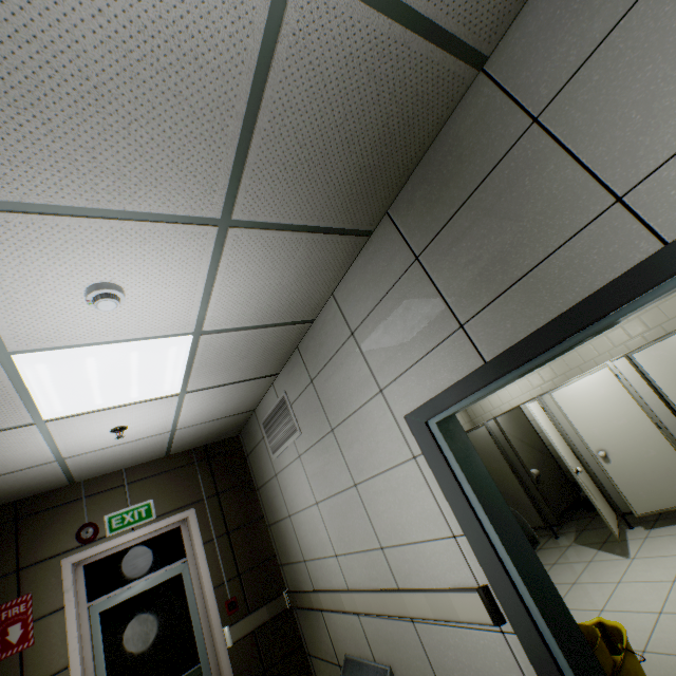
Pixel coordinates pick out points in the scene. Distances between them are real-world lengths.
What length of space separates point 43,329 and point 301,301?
153 cm

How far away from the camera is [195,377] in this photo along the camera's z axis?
296 cm

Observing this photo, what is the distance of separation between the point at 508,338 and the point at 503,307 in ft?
0.49

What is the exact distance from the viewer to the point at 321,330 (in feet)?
9.60

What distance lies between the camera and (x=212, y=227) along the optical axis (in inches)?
66.1

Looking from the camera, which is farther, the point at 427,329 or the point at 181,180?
the point at 427,329

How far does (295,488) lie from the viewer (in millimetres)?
3756

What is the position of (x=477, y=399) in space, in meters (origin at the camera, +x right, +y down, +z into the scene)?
(0.77, 0.34, 1.86)

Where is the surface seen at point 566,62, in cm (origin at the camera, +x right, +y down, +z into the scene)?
(88, -106, 130)

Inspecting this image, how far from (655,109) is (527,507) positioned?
239 inches

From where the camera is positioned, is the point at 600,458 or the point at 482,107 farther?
the point at 600,458

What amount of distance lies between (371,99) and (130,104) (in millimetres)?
927

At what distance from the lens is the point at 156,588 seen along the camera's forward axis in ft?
12.9

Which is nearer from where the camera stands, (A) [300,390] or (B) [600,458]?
(A) [300,390]

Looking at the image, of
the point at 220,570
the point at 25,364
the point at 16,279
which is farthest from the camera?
the point at 220,570

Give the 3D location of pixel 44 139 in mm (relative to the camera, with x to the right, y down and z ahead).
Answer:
(-959, -648, 1105)

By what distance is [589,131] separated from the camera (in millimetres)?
1267

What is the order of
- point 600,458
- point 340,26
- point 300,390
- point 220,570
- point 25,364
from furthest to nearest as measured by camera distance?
point 600,458, point 220,570, point 300,390, point 25,364, point 340,26

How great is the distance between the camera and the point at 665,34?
3.55ft

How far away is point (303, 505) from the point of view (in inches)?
143

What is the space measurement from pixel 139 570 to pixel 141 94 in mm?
4818

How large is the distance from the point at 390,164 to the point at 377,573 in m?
2.94

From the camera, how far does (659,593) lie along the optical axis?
310 centimetres
